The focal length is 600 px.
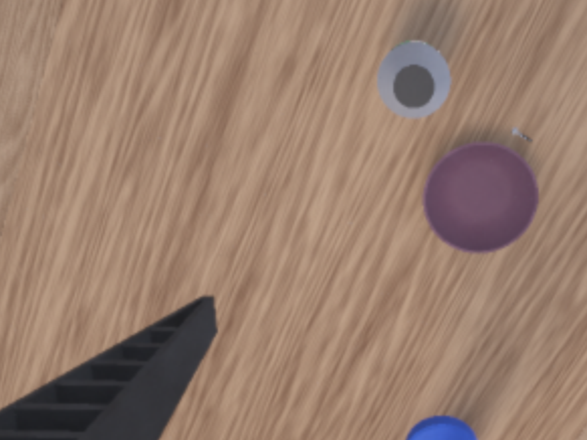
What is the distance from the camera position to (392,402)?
70.4 centimetres

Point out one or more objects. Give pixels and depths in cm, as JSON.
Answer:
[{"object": "bowl", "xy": [481, 196], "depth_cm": 60.6}, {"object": "bottle", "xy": [414, 79], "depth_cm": 42.1}]

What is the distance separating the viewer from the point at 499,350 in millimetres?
658

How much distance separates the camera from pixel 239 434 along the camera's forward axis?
2.482ft

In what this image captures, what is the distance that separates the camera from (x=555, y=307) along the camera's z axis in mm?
630

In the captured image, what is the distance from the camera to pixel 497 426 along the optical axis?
0.689m

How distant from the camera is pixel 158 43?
629 millimetres

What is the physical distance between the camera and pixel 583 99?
0.560 m

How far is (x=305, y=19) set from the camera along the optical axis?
23.35 inches
